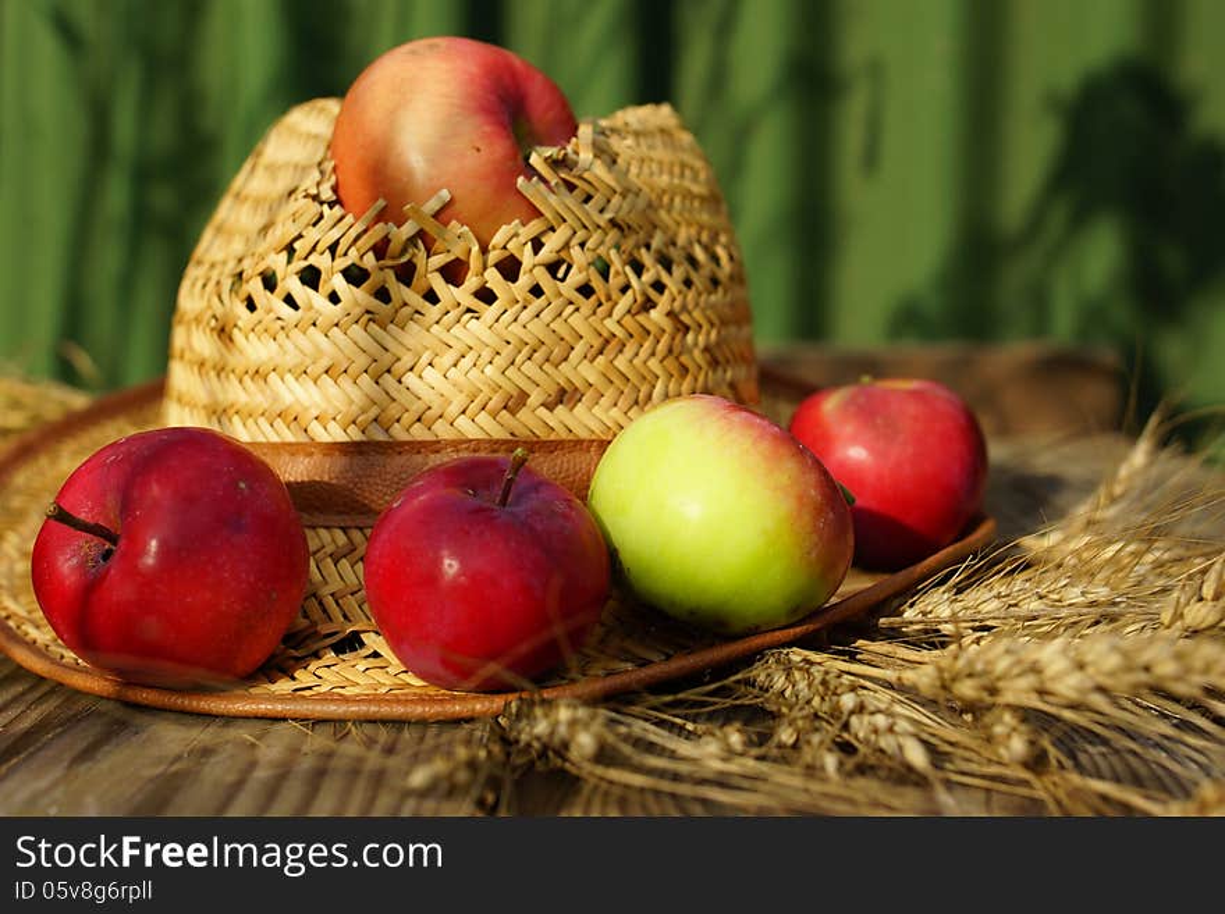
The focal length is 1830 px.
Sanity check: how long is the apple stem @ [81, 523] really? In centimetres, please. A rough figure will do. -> 2
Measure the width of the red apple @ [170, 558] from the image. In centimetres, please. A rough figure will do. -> 7
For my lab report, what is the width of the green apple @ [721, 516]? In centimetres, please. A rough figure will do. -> 7
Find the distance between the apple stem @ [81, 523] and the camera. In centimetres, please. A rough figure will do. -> 47
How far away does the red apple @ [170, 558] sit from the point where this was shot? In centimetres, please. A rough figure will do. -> 47
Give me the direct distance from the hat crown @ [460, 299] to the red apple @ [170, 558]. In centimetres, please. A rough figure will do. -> 11
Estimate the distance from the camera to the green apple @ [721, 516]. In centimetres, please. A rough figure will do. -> 50
